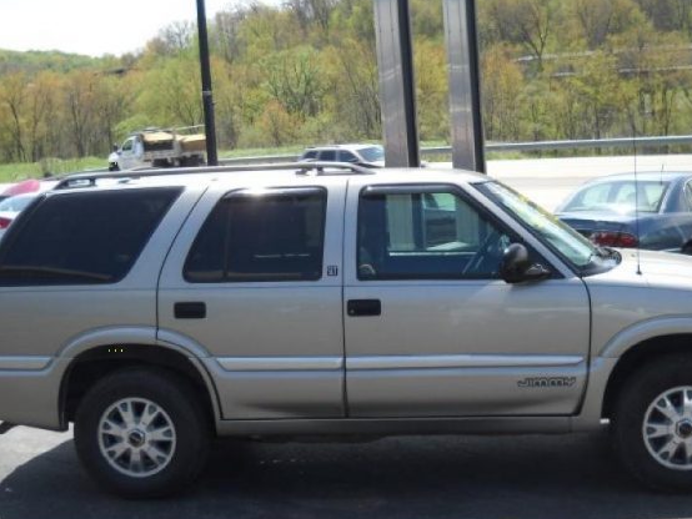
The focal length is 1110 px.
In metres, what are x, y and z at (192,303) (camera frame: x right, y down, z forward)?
(-0.86, 0.25, 6.21)

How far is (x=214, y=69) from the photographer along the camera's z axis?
43.4m

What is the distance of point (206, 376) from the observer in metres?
6.24

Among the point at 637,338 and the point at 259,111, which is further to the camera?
the point at 259,111

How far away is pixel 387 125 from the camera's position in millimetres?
12945

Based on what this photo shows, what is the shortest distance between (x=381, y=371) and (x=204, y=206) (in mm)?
1419

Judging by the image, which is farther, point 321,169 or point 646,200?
point 646,200

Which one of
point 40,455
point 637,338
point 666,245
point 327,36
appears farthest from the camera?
point 327,36

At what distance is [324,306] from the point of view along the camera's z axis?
20.1 ft

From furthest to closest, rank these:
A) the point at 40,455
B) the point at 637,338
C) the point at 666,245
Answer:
the point at 666,245 > the point at 40,455 > the point at 637,338

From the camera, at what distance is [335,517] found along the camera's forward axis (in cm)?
595

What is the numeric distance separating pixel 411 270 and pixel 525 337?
0.73 meters

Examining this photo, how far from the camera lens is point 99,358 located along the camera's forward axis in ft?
20.8

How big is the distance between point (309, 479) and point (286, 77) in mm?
34804

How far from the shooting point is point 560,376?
19.7ft

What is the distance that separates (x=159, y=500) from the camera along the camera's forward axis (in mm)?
6320

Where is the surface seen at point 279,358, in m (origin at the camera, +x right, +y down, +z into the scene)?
(-0.37, 0.55, 6.17)

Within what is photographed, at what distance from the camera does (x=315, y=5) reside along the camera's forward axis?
3994 cm

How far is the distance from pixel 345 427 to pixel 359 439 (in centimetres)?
13

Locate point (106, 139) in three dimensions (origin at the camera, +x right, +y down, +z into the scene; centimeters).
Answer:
(-1161, -585, 5402)

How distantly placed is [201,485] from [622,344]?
2.62 metres

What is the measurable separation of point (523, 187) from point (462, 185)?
72.6 feet

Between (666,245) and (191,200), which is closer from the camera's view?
(191,200)
